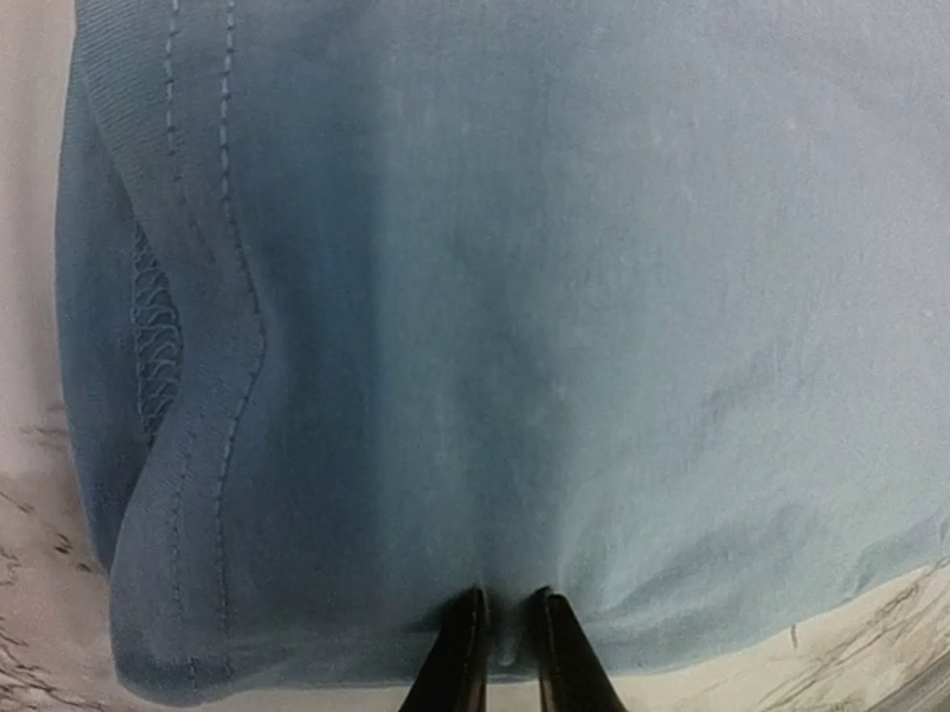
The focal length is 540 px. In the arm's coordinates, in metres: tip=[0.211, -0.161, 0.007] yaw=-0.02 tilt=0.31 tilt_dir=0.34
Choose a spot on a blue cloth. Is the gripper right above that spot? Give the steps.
Blue cloth: pixel (516, 269)
Going straight down, the gripper lands at: (506, 605)
Offset right in the image ~ 0.003 m
Offset up in the image ~ 0.064 m
Image right, in the arm's axes = (cos(yaw), sin(yaw)) = (cos(-0.02), sin(-0.02)) = (1.000, -0.020)
Image up, in the arm's axes = (-sin(yaw), cos(yaw)) = (0.020, 1.000)
Move = offset right * image right + offset up * image up = 0.003 * (1.000, -0.020) + 0.064 * (0.020, 1.000) = (0.004, 0.064) m
Goal = tip + move = (0.211, -0.161) + (0.004, 0.064) = (0.215, -0.097) m
Length of the move = sqrt(0.004**2 + 0.064**2) = 0.064 m
Lined up (within 0.02 m)? 0.064 >= 0.02, so no
